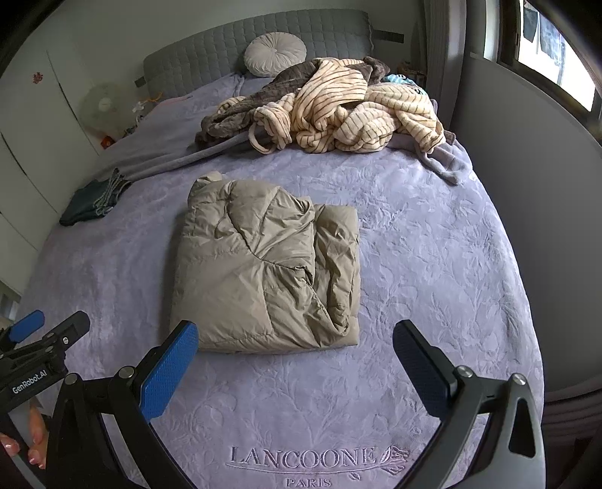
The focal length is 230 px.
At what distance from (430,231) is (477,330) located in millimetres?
210

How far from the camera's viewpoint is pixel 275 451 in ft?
0.809

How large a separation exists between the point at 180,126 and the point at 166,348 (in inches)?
43.21

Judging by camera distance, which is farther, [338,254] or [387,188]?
[387,188]

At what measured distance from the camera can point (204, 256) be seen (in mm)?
340

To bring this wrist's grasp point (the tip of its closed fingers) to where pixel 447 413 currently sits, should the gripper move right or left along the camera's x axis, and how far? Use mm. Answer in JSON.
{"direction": "right", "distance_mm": 48}

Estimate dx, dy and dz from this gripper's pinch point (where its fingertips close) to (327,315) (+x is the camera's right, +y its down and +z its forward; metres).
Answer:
(0.040, 0.043, 0.176)

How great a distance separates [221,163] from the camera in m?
0.643

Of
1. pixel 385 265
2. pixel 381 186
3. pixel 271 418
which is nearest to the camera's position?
pixel 271 418

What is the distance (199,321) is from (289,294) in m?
0.135

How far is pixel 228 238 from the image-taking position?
34.7cm

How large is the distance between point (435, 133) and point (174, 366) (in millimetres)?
695

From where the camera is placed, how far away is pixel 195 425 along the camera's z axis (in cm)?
26.9

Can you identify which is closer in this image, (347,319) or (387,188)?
(347,319)

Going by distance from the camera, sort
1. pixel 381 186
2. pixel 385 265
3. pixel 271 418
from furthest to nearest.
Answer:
pixel 381 186 → pixel 385 265 → pixel 271 418

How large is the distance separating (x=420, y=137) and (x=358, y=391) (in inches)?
23.53

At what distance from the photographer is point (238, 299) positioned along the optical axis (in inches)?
11.98

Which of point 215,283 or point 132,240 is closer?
point 215,283

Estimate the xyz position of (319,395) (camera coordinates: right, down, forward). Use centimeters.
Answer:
(3.3, 20.1, 29.1)

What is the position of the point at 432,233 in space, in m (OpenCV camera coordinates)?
(0.263, -0.043, 0.393)

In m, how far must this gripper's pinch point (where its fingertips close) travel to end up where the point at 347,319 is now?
0.198

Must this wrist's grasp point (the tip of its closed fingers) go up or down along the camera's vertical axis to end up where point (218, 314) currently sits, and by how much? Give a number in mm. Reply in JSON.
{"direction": "down", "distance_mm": 43}

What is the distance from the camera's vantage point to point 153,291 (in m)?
0.404

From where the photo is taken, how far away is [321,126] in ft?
1.870

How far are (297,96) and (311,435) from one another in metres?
0.738

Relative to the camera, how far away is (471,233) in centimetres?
37.7

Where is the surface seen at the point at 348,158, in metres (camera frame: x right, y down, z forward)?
(0.137, -0.256, 0.562)
